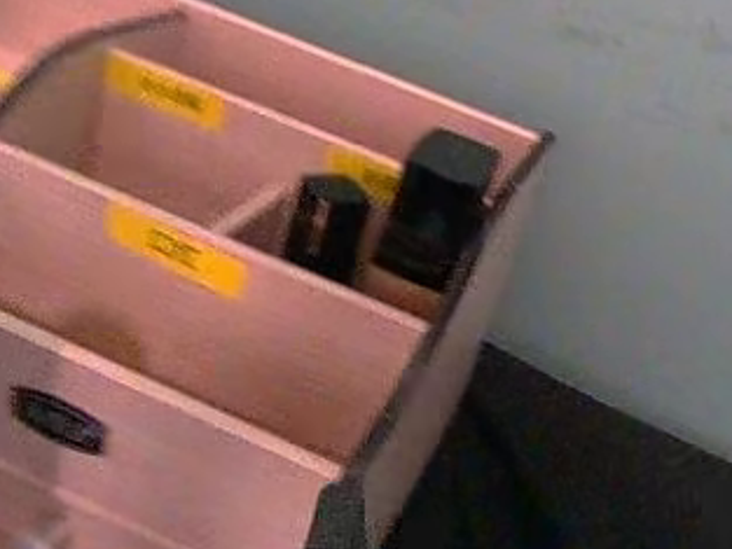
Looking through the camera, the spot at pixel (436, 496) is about 15 in away.
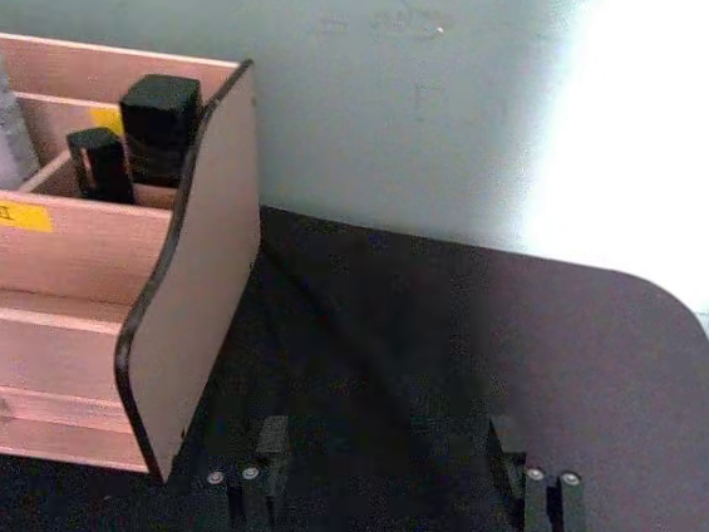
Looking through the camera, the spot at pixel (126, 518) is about 9 in away.
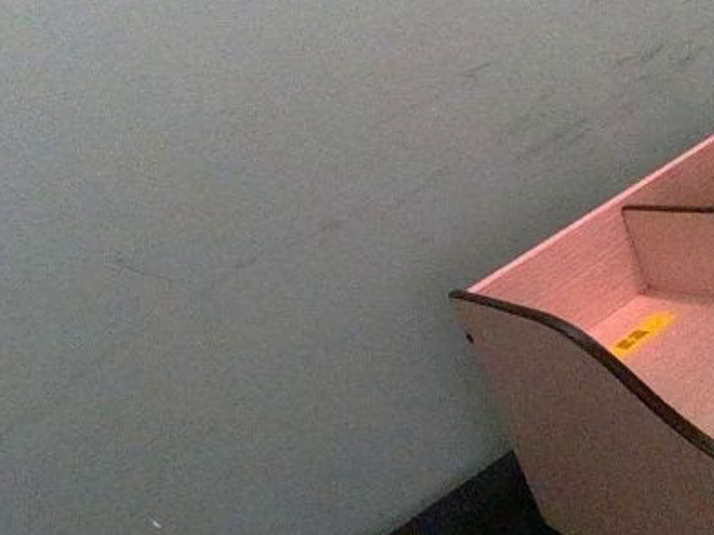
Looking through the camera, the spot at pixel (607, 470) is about 14 in away.
